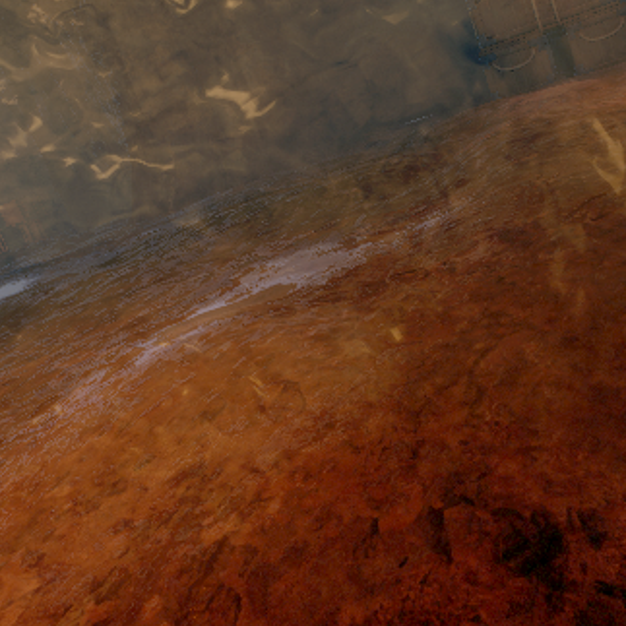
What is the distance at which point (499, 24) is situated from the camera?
28.0 ft

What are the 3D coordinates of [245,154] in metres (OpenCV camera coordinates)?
(-1.21, -2.98, 11.30)

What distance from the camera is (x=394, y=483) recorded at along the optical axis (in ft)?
4.61

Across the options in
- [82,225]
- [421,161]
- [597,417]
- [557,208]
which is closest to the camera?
[597,417]

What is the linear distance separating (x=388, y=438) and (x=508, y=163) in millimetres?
2536

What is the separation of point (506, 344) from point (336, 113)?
1099 cm

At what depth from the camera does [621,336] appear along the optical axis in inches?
61.1

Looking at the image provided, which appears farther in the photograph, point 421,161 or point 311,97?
point 311,97

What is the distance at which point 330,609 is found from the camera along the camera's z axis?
1.16 metres

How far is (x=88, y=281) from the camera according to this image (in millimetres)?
5342

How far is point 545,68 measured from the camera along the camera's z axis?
859 cm

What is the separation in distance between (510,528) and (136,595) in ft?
2.51

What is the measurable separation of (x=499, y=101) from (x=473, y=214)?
5539 millimetres

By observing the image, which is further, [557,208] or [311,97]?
[311,97]

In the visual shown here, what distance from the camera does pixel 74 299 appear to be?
16.3 ft

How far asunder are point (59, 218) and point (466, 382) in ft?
59.5

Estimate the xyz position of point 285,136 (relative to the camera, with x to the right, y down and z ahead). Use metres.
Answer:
(-0.50, -3.51, 11.93)

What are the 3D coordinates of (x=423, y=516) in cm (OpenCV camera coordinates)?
(23, 39, 128)

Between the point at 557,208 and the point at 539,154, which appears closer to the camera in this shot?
the point at 557,208

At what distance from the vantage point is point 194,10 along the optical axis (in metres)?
11.5

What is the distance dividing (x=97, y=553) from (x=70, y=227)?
18.2m

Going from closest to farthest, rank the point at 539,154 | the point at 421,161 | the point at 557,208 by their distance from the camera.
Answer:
the point at 557,208 → the point at 539,154 → the point at 421,161

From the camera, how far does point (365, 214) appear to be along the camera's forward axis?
4.25 meters
